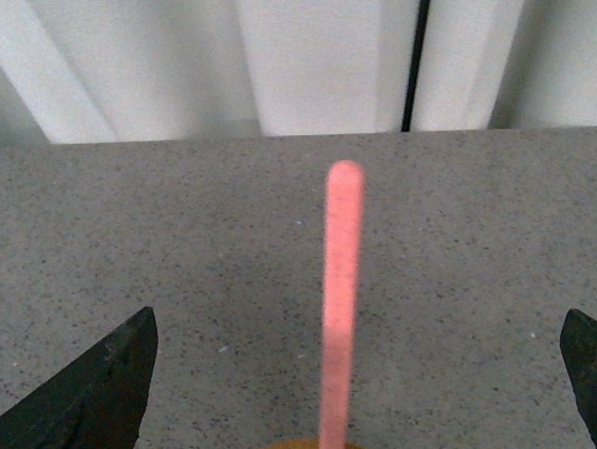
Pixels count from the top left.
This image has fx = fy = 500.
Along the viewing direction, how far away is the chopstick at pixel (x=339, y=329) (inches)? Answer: 4.4 inches
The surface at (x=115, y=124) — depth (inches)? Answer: 15.6 inches
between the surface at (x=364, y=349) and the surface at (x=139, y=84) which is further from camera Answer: the surface at (x=139, y=84)
